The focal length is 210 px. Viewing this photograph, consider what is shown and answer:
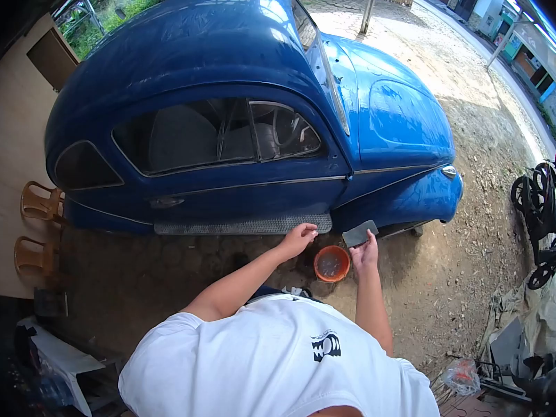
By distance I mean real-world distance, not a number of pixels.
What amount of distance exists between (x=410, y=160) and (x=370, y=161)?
25.5cm

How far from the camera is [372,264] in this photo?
0.543 m

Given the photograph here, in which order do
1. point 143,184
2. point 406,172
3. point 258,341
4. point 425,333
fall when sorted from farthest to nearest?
point 425,333 → point 406,172 → point 143,184 → point 258,341

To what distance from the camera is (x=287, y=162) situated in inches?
31.22

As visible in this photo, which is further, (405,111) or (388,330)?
(405,111)

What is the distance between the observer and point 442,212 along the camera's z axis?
100.4cm

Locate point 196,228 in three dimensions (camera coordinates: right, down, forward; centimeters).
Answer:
(-55.7, 13.0, 138.3)

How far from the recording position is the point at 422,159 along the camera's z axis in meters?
0.893

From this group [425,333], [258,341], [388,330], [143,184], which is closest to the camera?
[258,341]

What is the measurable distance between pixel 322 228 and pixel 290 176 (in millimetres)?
674

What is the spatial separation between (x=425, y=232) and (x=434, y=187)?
2.638ft

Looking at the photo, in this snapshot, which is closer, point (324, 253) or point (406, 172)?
point (406, 172)

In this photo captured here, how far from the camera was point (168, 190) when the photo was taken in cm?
85.4

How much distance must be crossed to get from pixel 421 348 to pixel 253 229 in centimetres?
174.6

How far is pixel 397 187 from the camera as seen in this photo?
99.8cm

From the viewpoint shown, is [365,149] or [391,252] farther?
[391,252]

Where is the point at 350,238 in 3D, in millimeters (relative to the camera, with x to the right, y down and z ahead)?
(237, 99, 672)

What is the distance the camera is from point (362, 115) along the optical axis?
2.669 ft

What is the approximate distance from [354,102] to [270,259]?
754mm

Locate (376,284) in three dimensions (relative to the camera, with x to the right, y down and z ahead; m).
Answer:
(0.268, 0.206, 0.513)

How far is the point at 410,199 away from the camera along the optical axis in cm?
96.6

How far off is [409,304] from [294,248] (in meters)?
1.449

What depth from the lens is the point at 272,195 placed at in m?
1.209
